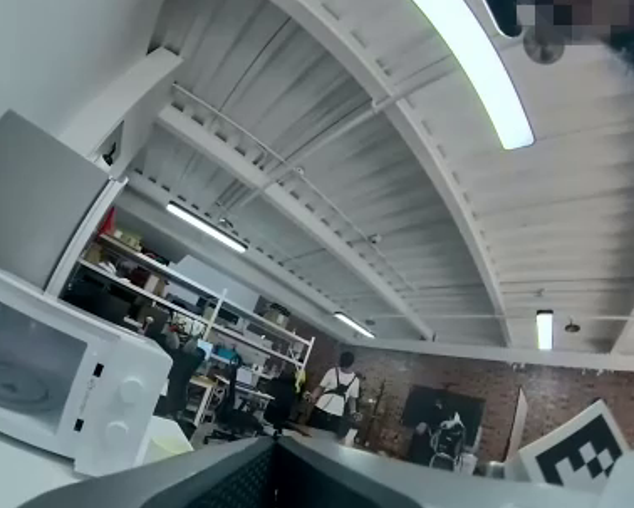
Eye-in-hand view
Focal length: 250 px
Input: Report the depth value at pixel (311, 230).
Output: 273.1 cm.
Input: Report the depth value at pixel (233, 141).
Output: 225.1 cm.
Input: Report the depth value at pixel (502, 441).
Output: 247.0 cm.
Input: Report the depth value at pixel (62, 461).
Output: 18.0 cm.
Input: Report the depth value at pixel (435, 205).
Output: 221.5 cm.
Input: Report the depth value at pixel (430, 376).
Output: 364.1 cm.
